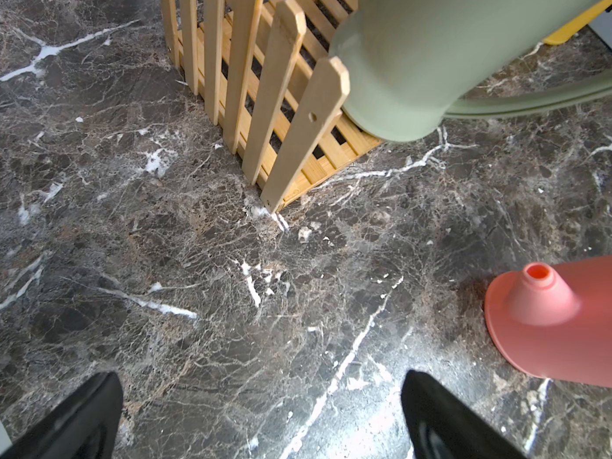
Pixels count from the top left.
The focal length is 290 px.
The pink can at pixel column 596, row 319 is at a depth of 9.7 inches.
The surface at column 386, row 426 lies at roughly 10.6 inches from the camera.
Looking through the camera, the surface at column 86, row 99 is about 10.2 inches away.
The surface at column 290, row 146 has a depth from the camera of 7.7 inches.
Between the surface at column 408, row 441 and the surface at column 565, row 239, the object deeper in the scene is the surface at column 565, row 239.
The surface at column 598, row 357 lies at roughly 9.9 inches from the camera.
